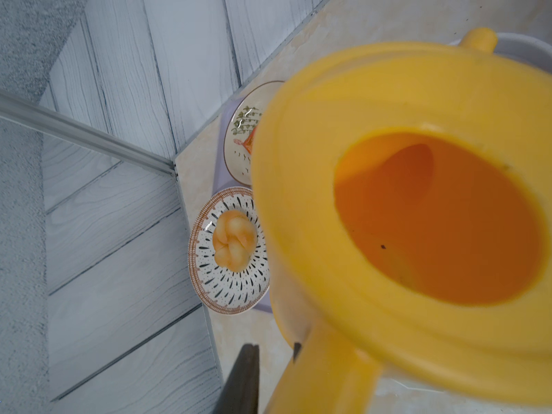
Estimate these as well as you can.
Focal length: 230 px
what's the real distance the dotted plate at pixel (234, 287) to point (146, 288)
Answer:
17.1cm
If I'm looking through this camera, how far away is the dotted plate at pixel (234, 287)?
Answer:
39.5cm
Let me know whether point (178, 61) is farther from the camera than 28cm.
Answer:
yes
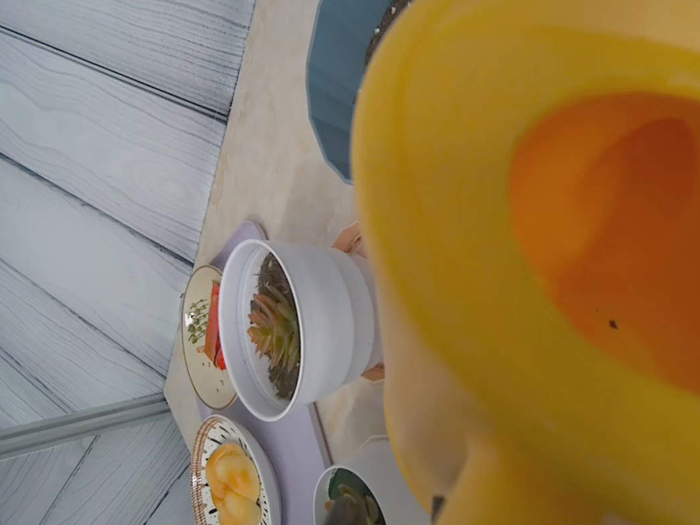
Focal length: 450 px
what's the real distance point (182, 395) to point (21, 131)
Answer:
41.9cm
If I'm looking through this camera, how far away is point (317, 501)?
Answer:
37.4cm
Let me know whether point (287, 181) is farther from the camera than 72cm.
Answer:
no
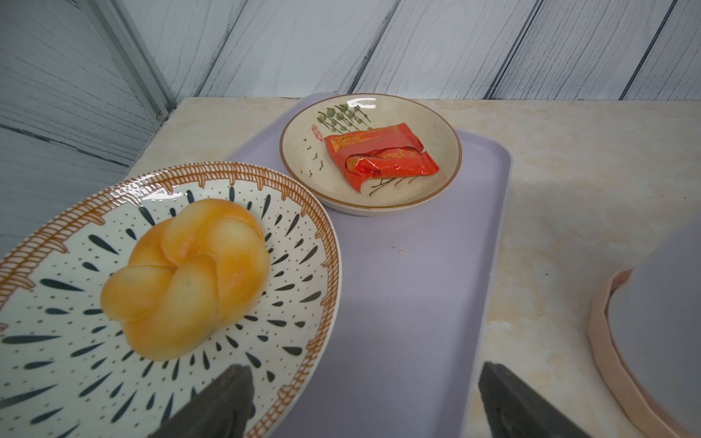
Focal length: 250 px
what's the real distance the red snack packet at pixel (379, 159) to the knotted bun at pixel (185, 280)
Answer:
18.1cm
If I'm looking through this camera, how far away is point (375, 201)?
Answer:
22.8cm
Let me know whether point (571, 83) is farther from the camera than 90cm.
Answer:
no
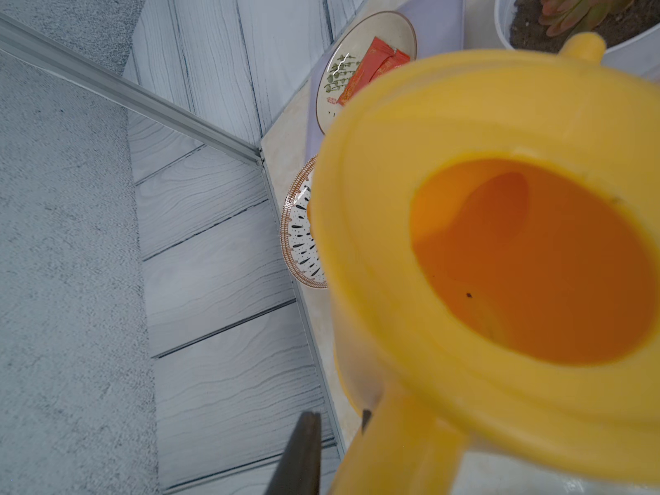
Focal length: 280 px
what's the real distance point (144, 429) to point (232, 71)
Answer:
54.2cm
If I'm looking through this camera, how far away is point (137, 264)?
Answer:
36.8cm
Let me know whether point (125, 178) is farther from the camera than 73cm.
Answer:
no
